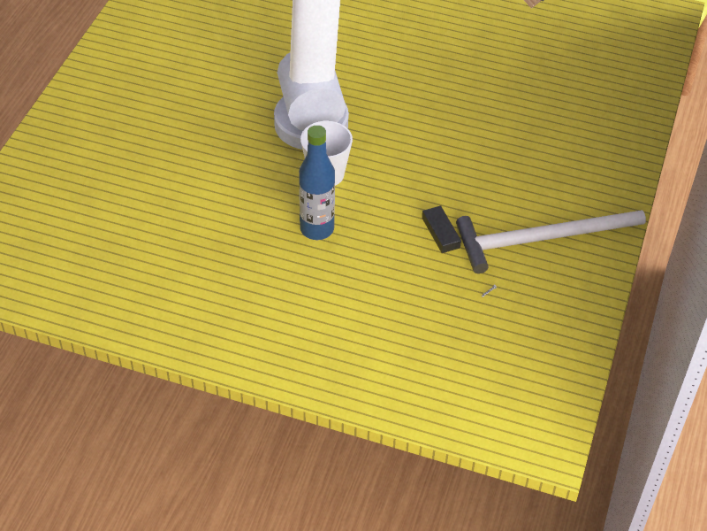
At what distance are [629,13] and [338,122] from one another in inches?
27.32

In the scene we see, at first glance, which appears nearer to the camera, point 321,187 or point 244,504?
point 321,187

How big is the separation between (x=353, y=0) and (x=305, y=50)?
46.2cm

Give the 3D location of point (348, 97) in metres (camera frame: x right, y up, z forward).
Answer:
(-0.009, 0.318, 2.504)

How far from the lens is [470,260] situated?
223.0 cm

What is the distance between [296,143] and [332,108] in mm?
101

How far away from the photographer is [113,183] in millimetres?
2350

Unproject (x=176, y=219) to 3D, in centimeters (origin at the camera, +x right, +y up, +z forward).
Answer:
(-30.9, 8.1, 229.9)

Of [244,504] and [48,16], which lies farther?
[48,16]

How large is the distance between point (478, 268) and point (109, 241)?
0.634 metres

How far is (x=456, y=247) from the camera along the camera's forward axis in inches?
89.02

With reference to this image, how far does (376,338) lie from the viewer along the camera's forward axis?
7.023 feet

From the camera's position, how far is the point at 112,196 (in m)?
2.329

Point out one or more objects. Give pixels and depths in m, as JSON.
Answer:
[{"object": "hammer", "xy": [536, 234], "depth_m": 2.262}]

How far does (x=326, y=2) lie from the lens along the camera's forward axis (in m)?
2.190

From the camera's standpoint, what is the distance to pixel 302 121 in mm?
2363

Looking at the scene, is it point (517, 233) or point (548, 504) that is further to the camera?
point (548, 504)

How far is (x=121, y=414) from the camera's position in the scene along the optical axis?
3028mm
